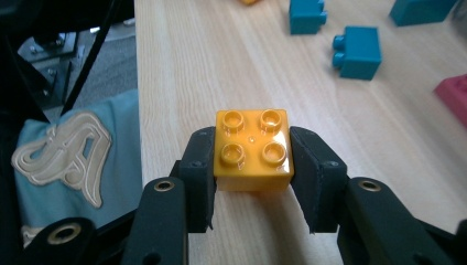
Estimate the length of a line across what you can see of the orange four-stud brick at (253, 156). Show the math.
Actual size ≈ 3.2 cm
Opposite edges: (253, 109), (253, 191)
Size in pixels = 191 - 109 = 82 px
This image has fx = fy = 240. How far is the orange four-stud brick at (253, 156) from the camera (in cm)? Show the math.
Depth = focal length × actual size / size in pixels = 240 × 3.2 / 82 = 9.4 cm
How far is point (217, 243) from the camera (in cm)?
10.6
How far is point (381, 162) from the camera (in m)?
0.117
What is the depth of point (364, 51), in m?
0.138
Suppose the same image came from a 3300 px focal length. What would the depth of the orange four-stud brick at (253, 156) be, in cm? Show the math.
Depth = focal length × actual size / size in pixels = 3300 × 3.2 / 82 = 128.8 cm
